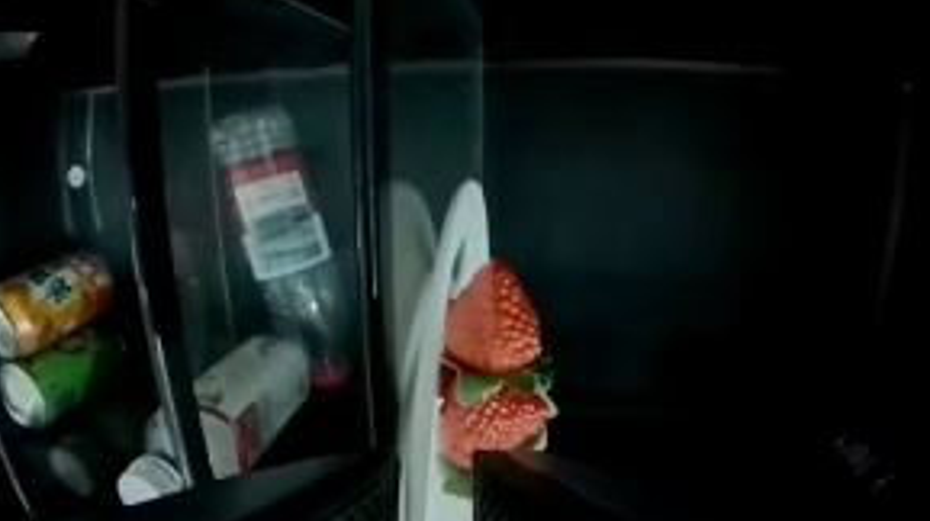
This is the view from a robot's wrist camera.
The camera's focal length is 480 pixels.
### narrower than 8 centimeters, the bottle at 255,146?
yep

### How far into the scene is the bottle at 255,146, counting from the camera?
~34.5 centimeters

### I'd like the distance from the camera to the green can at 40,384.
~32.1 centimeters

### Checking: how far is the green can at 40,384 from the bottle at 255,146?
~27.0 centimeters

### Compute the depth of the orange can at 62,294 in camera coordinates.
~35.0 centimeters

